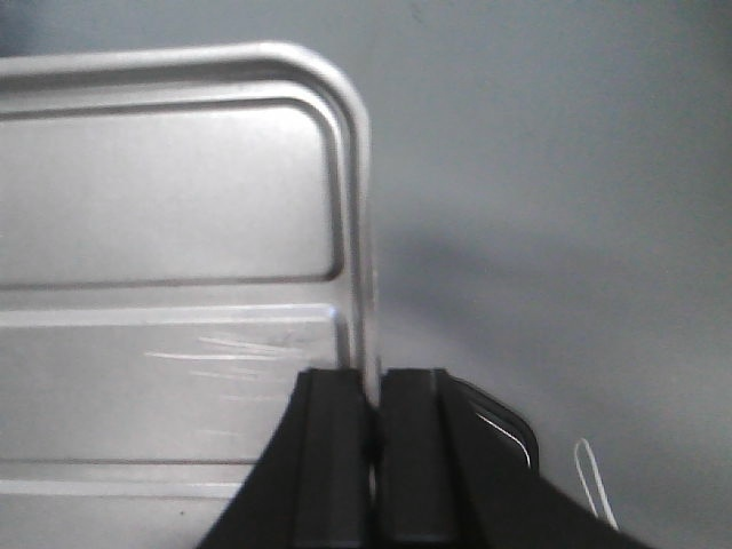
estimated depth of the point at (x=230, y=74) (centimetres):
10.9
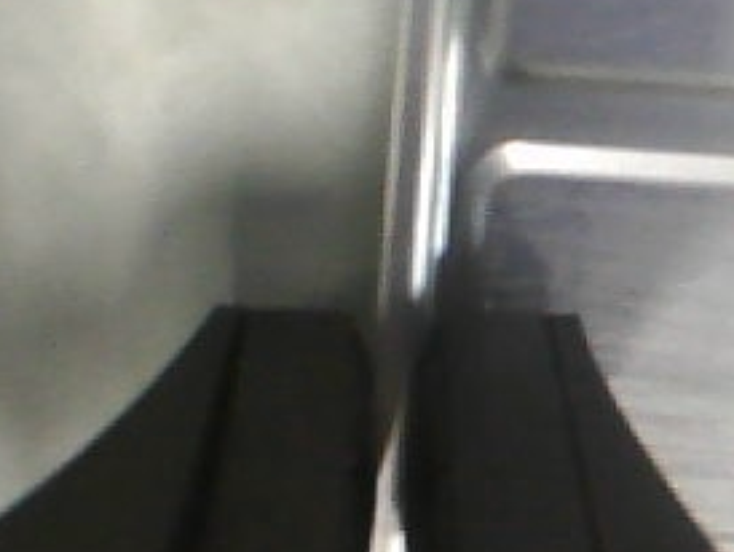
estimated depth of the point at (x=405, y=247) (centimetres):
12.5
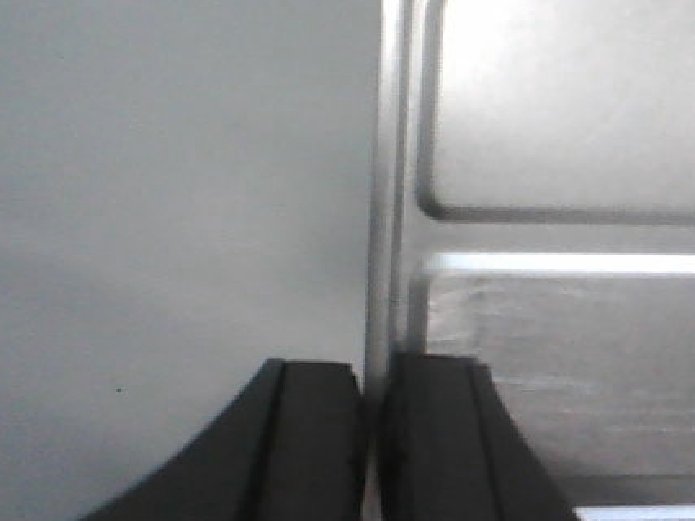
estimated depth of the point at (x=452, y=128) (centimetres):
11.7
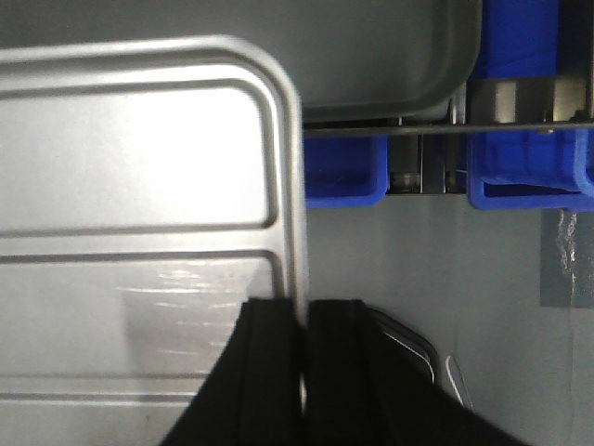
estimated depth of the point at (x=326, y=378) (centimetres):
8.5
